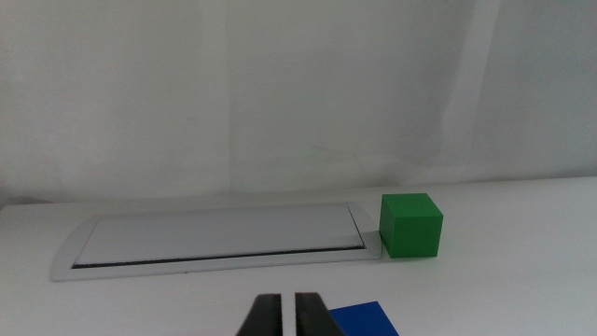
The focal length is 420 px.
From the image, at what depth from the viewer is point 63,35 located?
47.2cm

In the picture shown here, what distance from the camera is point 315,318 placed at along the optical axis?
83 millimetres

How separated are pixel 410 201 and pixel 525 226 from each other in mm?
150

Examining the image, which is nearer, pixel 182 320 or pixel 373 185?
pixel 182 320

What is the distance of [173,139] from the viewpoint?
53.7 cm

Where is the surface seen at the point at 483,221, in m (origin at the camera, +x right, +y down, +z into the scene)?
(0.217, 0.062, 0.497)

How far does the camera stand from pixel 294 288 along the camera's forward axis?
0.390 m

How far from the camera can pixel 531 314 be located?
362 mm

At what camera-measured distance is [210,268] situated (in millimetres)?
417

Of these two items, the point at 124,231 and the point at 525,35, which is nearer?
the point at 124,231

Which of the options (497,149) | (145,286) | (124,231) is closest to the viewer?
(145,286)

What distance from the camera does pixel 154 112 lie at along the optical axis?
0.519m

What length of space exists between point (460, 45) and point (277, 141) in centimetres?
25.5

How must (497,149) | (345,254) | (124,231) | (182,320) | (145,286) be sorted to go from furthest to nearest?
(497,149)
(124,231)
(345,254)
(145,286)
(182,320)

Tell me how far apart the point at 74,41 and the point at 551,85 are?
596 millimetres

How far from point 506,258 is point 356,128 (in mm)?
232

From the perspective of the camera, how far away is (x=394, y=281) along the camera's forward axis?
1.319 feet

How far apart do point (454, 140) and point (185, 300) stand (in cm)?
40.5

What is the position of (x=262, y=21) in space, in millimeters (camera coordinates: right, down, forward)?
(-40, -167, 483)

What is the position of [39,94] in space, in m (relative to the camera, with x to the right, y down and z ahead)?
(-0.305, -0.087, 0.501)

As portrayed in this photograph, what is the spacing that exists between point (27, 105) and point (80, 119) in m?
0.061

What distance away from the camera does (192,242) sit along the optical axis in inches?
17.99

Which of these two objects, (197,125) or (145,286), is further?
(197,125)
